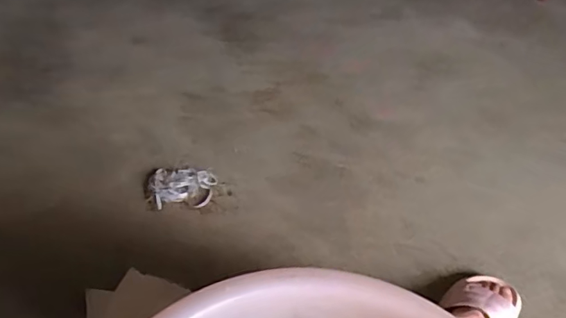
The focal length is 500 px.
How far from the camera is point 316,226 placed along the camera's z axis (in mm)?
967

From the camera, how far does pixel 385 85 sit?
1231mm

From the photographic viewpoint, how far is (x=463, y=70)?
4.196 feet

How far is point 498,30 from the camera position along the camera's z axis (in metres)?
1.428

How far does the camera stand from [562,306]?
890 millimetres

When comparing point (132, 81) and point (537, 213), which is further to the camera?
point (132, 81)

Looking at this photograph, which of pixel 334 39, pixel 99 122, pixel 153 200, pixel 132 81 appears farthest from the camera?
pixel 334 39

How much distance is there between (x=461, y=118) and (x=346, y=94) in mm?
272

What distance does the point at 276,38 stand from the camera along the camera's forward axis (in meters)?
1.334

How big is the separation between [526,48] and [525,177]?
1.616 feet

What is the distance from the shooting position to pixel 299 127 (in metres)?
1.129

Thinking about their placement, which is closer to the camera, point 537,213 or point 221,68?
point 537,213

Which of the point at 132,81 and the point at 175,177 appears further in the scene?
the point at 132,81

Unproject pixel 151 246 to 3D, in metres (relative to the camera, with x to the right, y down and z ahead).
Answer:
(-0.257, 0.171, 0.973)

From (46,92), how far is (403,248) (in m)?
0.865

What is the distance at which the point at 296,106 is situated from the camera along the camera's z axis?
117.1 cm

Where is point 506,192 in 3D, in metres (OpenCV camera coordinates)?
(0.464, 0.069, 1.037)

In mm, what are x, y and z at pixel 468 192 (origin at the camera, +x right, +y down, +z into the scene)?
(384, 68, 1036)

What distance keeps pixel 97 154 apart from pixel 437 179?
0.721 m

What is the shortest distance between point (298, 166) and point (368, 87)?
30.9 centimetres

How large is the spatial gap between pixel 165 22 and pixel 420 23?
718 mm

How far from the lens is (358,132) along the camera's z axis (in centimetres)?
112.2

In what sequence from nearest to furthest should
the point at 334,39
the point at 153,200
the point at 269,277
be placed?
1. the point at 269,277
2. the point at 153,200
3. the point at 334,39
